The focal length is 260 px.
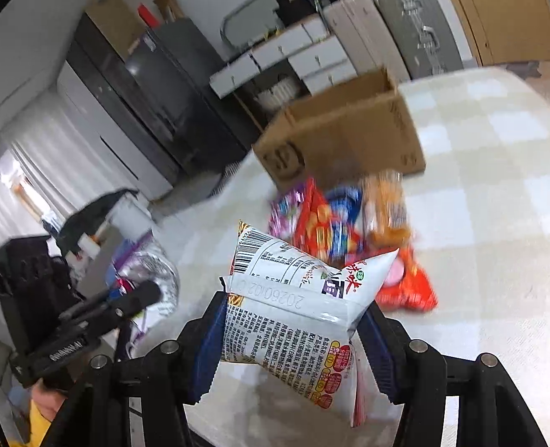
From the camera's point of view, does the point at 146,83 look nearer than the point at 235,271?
No

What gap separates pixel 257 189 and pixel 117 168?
3.792 m

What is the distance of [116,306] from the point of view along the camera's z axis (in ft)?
0.527

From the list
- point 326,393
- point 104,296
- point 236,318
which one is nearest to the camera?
point 326,393

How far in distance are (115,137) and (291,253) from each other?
388.5 centimetres

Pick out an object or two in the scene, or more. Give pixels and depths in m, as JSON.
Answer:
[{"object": "red cookie pack", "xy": [410, 286], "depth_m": 0.183}, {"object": "white printed snack packet", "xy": [293, 291], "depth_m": 0.109}, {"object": "box", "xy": [347, 133], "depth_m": 0.293}]

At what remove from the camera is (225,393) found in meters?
0.232

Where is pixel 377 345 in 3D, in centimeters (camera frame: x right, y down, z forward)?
(3.6, 4.4, 7.9)

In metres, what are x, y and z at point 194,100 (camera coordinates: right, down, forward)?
(-0.794, -1.194, 2.204)

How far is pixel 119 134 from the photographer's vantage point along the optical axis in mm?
2961

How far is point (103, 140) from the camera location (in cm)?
304.3

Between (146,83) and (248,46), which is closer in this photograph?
(248,46)

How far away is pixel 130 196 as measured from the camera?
1.111 m

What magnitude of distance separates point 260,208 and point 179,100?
236.4 cm

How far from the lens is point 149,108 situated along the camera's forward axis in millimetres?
2462

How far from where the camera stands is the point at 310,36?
142.6 centimetres

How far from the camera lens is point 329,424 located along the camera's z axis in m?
0.158

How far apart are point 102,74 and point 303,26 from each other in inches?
98.71
